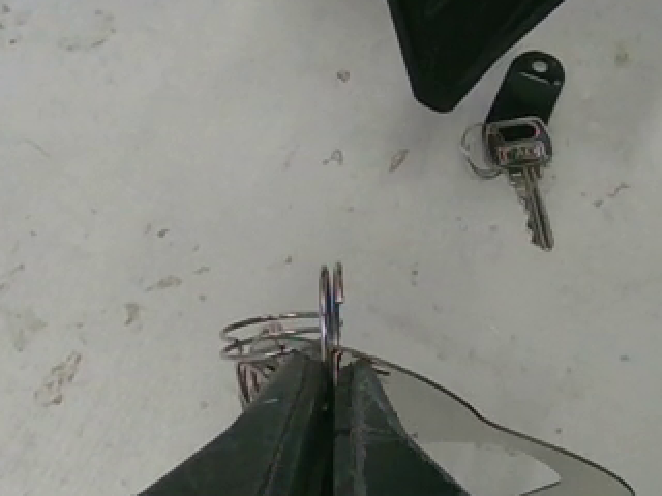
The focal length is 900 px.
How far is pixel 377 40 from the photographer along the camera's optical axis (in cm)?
36.4

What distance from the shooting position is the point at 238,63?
368mm

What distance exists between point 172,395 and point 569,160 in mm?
167

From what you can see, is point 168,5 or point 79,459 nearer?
point 79,459

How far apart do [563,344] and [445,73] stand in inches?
4.05

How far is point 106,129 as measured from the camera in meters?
0.36

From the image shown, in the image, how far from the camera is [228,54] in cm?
37.0

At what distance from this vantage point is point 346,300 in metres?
0.32

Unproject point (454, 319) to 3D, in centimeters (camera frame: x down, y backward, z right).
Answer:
(2.5, -31.1, 4.3)

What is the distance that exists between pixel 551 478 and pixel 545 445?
1.1cm

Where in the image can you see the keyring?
(520,145)

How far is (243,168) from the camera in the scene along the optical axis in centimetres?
34.7

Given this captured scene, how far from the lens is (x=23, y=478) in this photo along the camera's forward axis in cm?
30.8

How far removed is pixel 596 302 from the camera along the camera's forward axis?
30.7cm

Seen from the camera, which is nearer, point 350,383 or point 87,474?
point 350,383

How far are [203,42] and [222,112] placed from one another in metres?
0.04

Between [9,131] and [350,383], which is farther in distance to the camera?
[9,131]

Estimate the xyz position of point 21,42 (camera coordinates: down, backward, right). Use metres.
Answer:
(-0.087, -0.386, -0.131)
